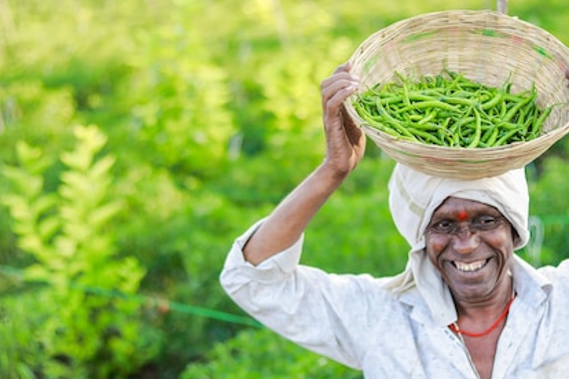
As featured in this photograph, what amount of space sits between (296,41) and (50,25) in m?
5.30

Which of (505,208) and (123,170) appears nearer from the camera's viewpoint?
(505,208)

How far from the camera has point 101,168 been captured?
17.8ft

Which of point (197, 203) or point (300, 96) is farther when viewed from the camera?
point (300, 96)

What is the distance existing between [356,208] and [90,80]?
23.8 feet

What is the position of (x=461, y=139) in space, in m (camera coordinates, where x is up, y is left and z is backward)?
(0.11, -0.39, -2.08)

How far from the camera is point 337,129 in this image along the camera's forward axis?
2.11m

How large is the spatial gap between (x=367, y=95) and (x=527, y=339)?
68 cm

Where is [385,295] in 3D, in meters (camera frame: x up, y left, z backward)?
(-0.25, -0.24, -2.22)

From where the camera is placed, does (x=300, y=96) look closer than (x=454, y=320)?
No

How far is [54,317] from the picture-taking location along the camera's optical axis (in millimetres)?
4740

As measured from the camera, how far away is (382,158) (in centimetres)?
716

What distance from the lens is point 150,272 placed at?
6.19 meters

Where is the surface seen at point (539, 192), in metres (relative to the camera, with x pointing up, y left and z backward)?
(-0.02, -1.50, -5.51)

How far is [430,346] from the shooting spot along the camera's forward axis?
2.10 m

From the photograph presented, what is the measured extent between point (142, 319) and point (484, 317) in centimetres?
370

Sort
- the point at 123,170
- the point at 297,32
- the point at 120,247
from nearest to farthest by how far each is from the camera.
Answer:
the point at 120,247 < the point at 123,170 < the point at 297,32

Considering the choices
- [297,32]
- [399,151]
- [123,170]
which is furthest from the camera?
[297,32]

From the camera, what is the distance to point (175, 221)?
6209 mm

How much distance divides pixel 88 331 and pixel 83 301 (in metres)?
0.19

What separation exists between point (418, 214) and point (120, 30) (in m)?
13.0

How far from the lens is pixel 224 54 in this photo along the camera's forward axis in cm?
1319

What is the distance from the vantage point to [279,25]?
13.0 m
